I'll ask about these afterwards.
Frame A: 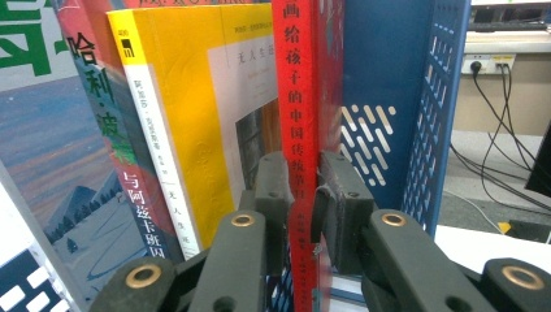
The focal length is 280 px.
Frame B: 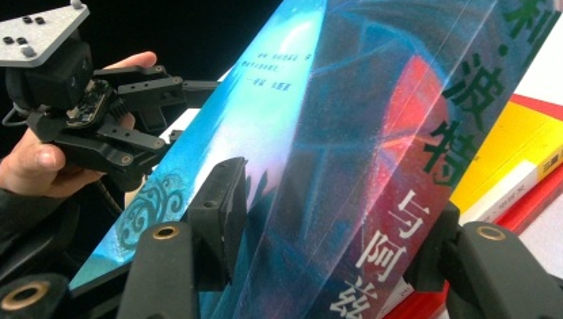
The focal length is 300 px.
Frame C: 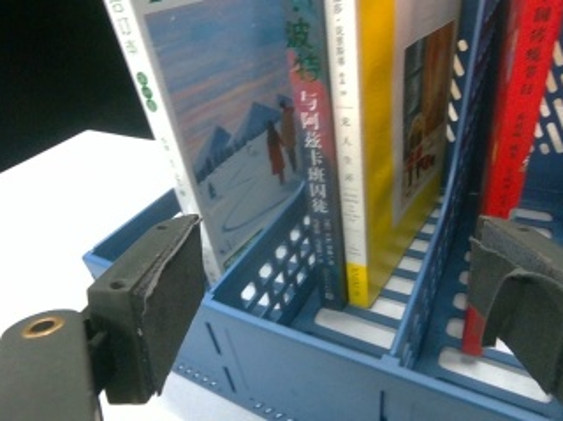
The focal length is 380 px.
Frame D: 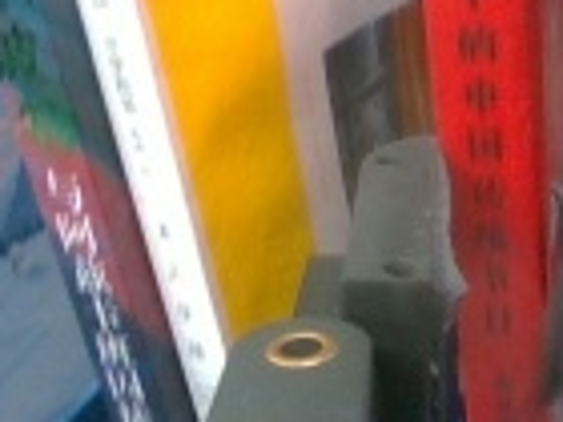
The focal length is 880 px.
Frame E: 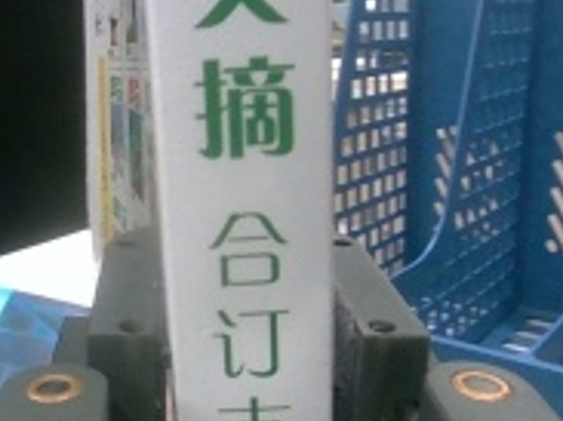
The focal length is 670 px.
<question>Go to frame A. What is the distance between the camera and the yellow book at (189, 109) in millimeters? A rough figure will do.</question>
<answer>142 millimeters</answer>
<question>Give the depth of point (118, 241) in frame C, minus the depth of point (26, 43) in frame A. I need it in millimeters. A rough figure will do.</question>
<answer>64 millimeters</answer>
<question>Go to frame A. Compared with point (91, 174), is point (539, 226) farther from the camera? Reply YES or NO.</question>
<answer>YES</answer>
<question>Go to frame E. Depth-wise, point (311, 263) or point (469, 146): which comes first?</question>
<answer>Point (311, 263)</answer>
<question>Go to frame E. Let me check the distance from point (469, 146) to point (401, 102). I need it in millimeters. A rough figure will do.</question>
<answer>113 millimeters</answer>
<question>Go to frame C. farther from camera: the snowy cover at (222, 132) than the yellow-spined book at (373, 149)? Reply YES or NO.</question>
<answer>YES</answer>
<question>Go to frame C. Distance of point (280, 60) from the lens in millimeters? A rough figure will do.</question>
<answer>280 millimeters</answer>
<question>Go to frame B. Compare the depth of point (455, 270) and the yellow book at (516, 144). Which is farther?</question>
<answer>The yellow book at (516, 144)</answer>
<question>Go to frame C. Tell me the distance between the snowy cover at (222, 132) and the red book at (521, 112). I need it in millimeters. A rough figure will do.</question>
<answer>169 millimeters</answer>
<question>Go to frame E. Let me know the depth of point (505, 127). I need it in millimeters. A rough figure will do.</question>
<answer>465 millimeters</answer>
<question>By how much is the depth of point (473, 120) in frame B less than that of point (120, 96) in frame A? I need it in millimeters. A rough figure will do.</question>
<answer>44 millimeters</answer>
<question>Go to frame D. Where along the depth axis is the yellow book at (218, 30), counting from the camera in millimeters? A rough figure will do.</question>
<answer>183 millimeters</answer>
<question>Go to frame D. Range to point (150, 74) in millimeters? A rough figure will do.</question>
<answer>172 millimeters</answer>
